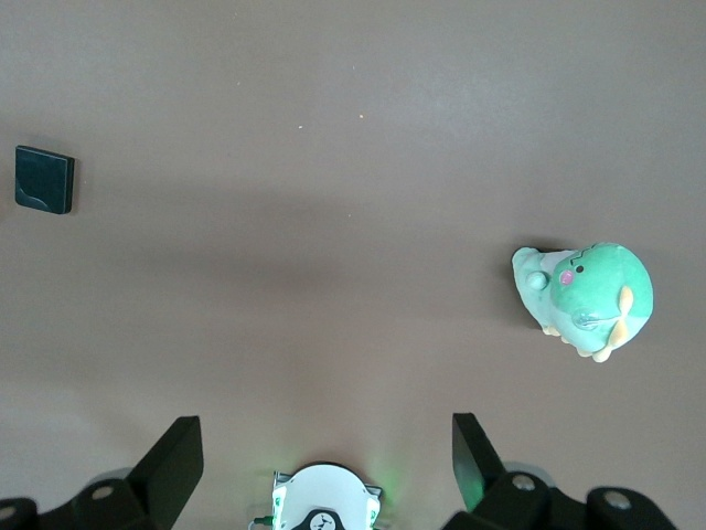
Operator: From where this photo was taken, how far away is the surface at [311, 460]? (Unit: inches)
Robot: 28.9
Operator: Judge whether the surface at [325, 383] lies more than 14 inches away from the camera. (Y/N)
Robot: Y
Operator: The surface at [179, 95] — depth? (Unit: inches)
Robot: 22.5
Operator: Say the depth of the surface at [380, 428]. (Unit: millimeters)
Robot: 709
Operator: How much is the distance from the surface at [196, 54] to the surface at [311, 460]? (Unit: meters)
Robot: 0.652
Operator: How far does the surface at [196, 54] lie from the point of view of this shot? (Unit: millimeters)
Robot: 557
